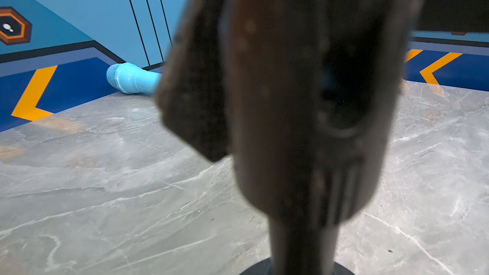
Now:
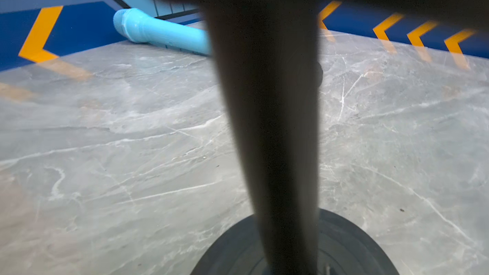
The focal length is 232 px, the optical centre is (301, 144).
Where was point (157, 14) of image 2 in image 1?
[149, 63]
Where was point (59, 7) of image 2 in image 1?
[54, 66]
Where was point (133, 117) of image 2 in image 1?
[127, 173]
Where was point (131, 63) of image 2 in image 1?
[124, 116]
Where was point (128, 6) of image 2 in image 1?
[122, 60]
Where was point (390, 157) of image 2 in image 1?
[377, 195]
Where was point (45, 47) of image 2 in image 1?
[38, 105]
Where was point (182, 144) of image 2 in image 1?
[177, 199]
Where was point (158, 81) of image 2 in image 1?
[151, 133]
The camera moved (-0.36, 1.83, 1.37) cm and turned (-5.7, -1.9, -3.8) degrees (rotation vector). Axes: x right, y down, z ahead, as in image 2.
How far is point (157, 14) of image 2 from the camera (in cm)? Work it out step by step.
In image 1: (149, 63)
Lens distortion: small, but non-square pixels can throw off triangulation
Depth by eye: about 50.0 cm
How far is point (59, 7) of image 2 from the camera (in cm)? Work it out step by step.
In image 1: (54, 66)
Lens distortion: small, but non-square pixels can throw off triangulation
Depth by eye: about 35.4 cm
